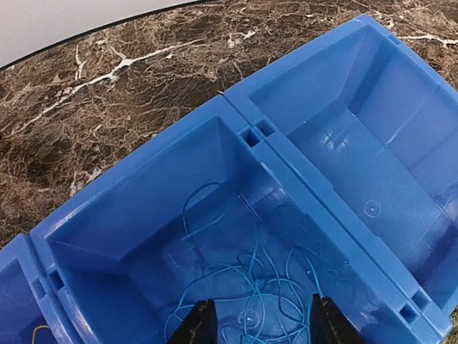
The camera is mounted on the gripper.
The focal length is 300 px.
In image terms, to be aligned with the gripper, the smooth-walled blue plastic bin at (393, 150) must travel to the left.
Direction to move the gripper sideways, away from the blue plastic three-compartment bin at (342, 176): left.
